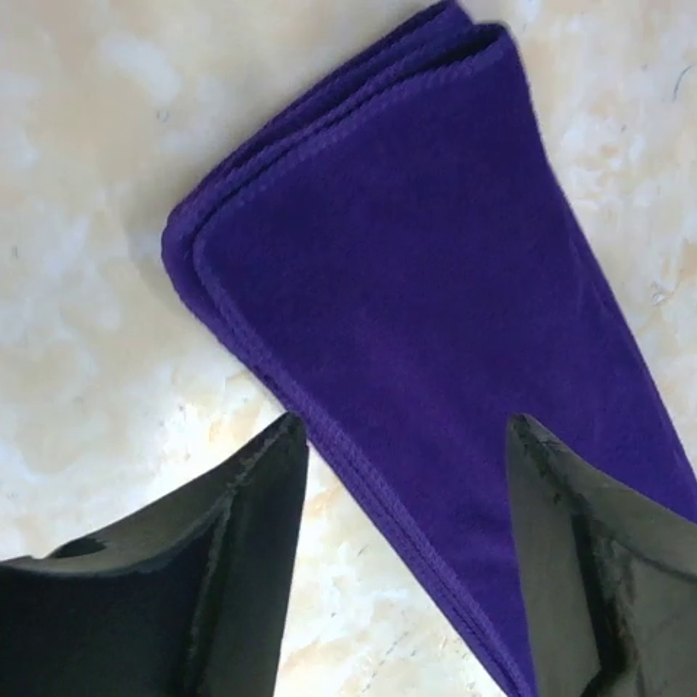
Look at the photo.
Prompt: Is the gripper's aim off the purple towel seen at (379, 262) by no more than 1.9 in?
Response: yes

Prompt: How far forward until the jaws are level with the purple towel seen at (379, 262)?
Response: ~0.10 m

